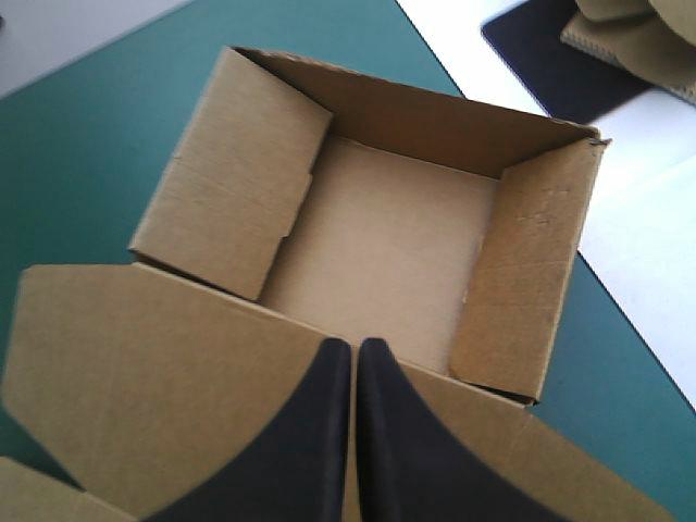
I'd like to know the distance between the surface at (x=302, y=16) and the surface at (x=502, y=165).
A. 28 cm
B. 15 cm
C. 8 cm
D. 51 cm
A
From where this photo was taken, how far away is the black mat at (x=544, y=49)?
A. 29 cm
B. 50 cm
B
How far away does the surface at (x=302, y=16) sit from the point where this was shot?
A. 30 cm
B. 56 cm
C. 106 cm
B
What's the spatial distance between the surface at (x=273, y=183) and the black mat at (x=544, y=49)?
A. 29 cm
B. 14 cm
A
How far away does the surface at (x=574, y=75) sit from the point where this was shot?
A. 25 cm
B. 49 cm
B
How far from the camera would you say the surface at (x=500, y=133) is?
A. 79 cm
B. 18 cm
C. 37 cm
C
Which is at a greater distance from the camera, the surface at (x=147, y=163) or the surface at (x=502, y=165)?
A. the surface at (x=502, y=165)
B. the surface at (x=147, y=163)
B
